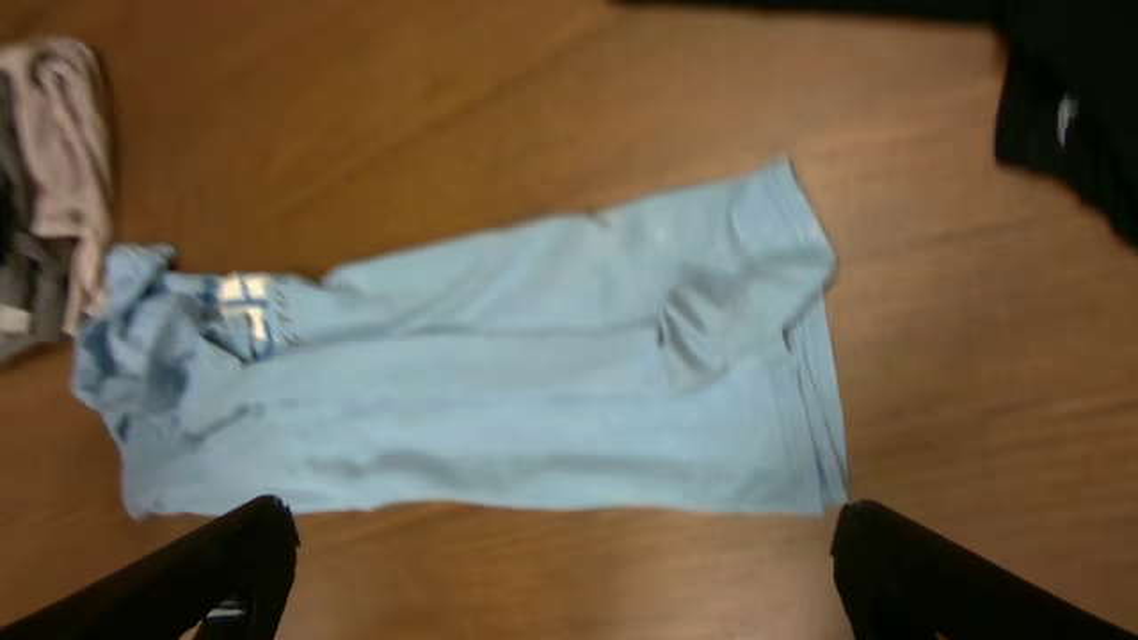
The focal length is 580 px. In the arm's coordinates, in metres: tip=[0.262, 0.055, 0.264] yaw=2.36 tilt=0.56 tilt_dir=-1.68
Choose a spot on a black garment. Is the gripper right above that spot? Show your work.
Black garment: at (1069, 104)
Going straight down, the gripper lands at: (729, 375)
Gap right in the image ≈ 0.159 m
Gap up in the image ≈ 0.139 m
Image right, in the arm's axes = (cos(yaw), sin(yaw)) = (cos(2.36), sin(2.36)) = (-0.710, 0.704)
Image up, in the arm's axes = (-sin(yaw), cos(yaw)) = (-0.704, -0.710)
Move = gap right × image right + gap up × image up = 0.159 × (-0.710, 0.704) + 0.139 × (-0.704, -0.710) = (-0.211, 0.013) m
Target = tip + move = (0.262, 0.055) + (-0.211, 0.013) = (0.051, 0.068) m
Distance to move = √((-0.211)² + 0.013²) = 0.211 m
Lined up (within 0.02 m)? 0.211 ≥ 0.02, so no
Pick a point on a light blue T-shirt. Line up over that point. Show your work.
Light blue T-shirt: at (571, 361)
Going straight down, the gripper lands at: (729, 375)
Gap right in the image ≈ -0.103 m
Gap up in the image ≈ 0.005 m
Image right, in the arm's axes = (cos(yaw), sin(yaw)) = (cos(2.36), sin(2.36)) = (-0.710, 0.704)
Image up, in the arm's axes = (-sin(yaw), cos(yaw)) = (-0.704, -0.710)
Move = gap right × image right + gap up × image up = -0.103 × (-0.710, 0.704) + 0.005 × (-0.704, -0.710) = (0.070, -0.076) m
Target = tip + move = (0.262, 0.055) + (0.070, -0.076) = (0.332, -0.021) m
Distance to move = √(0.070² + (-0.076)²) = 0.103 m
Lined up to begin with (within 0.02 m)? 0.103 ≥ 0.02, so no
